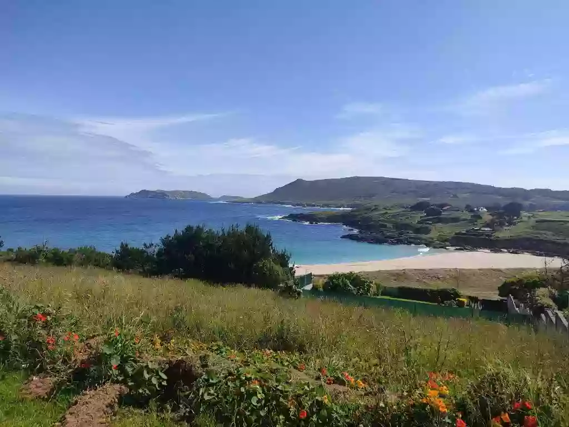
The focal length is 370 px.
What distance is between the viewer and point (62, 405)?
12.8 feet

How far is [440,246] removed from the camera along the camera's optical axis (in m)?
69.3

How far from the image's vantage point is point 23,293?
21.8ft

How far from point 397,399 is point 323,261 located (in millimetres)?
44560

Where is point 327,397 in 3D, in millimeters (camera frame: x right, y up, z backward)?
(391, -1669, -3342)

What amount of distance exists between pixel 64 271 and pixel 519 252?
67.9 m

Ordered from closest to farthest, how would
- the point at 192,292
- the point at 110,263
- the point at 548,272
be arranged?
the point at 192,292 < the point at 110,263 < the point at 548,272

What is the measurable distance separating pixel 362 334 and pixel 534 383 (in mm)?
2983

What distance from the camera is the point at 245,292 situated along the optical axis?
11.1 metres

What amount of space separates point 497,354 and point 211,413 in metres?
3.60

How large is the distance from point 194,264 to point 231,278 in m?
2.32

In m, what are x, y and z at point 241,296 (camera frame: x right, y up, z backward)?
(-1.13, -2.17, -9.66)

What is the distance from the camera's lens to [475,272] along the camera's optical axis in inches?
1556

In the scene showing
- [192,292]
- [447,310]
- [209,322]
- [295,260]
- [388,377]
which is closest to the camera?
[388,377]

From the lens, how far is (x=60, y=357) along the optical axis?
4609 mm

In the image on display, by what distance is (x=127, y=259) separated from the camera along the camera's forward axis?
68.7 feet

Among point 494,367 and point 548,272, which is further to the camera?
point 548,272

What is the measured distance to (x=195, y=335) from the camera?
5.62 m

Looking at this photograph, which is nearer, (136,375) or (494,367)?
(494,367)

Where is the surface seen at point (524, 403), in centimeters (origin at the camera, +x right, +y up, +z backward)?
(186, -147, -285)

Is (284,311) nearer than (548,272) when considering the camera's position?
Yes

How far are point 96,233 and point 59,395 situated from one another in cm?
6597

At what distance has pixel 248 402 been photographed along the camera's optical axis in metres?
3.49
